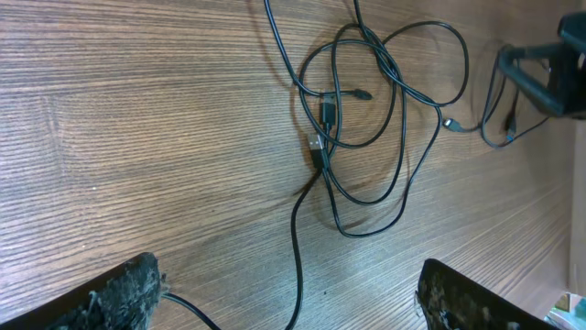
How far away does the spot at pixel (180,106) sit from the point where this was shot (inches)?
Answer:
The spot at pixel (180,106) sits about 7.5 in away.
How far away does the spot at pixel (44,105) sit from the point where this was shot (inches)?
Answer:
The spot at pixel (44,105) sits about 6.0 in away.
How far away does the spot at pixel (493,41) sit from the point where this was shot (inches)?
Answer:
The spot at pixel (493,41) sits about 16.5 in away.
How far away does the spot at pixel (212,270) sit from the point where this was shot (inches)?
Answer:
The spot at pixel (212,270) sits about 8.2 in away.
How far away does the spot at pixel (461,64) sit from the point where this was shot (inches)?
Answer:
The spot at pixel (461,64) sits about 14.7 in away.
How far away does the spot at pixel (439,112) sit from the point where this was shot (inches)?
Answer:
The spot at pixel (439,112) sits about 13.8 in away.
